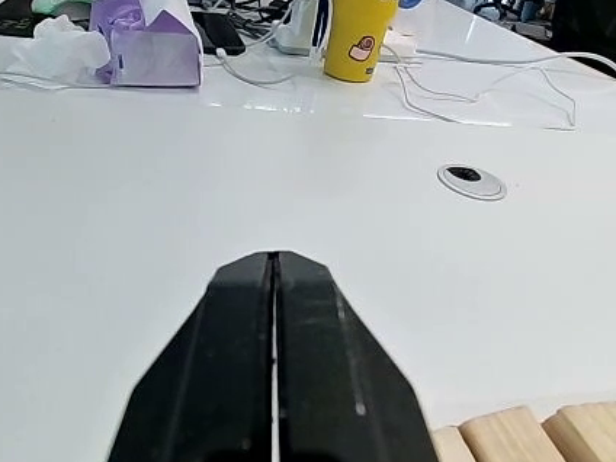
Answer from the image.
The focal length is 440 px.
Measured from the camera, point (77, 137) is thirty-five centimetres away.
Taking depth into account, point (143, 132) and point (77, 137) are five centimetres apart.
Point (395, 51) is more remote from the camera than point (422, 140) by twenty-four centimetres.
